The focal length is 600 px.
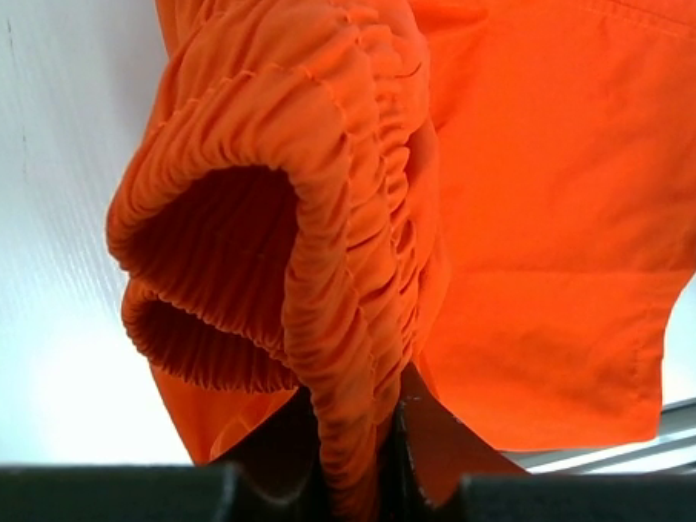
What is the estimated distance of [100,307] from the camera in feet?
1.044

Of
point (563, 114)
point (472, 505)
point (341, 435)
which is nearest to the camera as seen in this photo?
point (472, 505)

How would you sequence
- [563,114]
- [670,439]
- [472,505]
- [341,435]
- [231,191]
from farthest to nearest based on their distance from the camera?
[670,439] → [563,114] → [231,191] → [341,435] → [472,505]

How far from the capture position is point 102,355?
32.9 centimetres

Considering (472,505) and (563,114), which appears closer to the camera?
(472,505)

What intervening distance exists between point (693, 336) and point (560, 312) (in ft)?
0.455

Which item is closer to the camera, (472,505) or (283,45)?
(472,505)

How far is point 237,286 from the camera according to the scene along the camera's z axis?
0.127m

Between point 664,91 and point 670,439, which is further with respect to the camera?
point 670,439

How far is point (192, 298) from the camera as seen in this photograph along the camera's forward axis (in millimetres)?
122

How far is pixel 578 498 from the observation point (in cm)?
3.3

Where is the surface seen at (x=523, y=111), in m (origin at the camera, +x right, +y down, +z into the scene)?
(0.093, -0.080, 0.320)

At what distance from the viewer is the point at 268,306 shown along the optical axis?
0.419ft

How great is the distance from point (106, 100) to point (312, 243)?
0.236 m

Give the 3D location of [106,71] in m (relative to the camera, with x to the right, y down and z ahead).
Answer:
(-0.110, -0.086, 0.279)

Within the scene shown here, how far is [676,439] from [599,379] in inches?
5.45

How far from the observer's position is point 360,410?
87 mm

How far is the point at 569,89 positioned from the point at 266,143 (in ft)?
0.931

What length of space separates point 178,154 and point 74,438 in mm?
312

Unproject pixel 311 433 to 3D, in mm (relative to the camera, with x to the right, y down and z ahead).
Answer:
(-6, 26, 90)

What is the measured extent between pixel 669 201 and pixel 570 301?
0.085 metres

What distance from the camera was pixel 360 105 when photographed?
0.089 m

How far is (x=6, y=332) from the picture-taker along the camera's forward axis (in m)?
0.312
